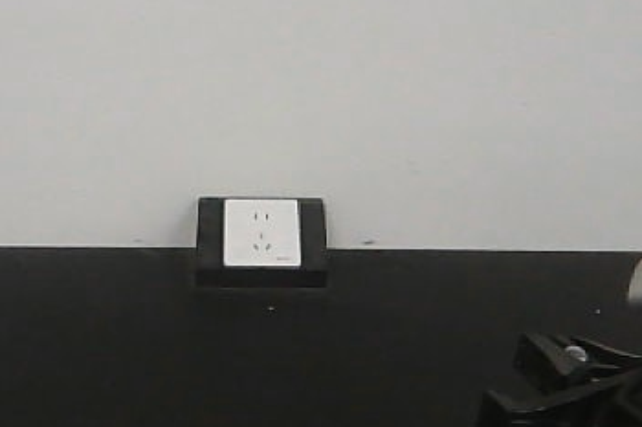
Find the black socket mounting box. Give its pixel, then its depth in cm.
(314, 272), 99.2 cm
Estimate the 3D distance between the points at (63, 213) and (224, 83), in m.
0.249
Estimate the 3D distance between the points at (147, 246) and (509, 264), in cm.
42.4
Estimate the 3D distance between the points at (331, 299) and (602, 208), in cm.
35.2
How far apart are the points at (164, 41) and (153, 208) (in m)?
0.202
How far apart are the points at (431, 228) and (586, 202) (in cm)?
18.4
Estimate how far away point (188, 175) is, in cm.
104.3
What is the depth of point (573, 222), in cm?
107.4
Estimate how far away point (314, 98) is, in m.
1.002
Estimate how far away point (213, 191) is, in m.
1.056
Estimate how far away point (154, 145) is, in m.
1.032
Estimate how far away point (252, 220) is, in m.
1.020
